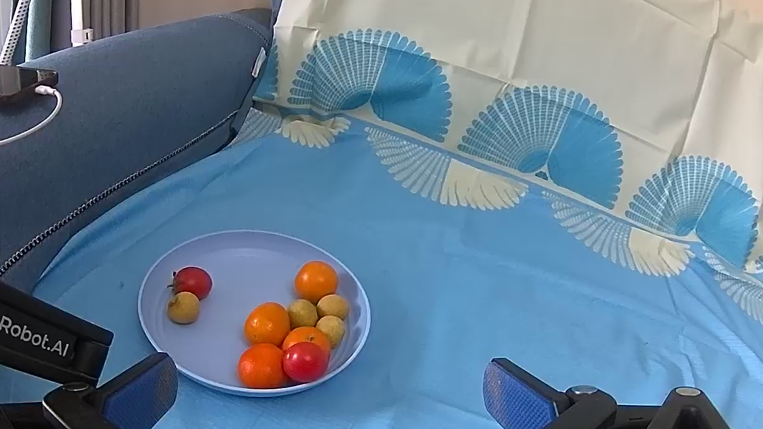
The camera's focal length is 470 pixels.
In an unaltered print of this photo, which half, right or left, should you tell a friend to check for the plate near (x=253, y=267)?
left
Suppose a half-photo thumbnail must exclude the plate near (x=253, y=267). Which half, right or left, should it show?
right
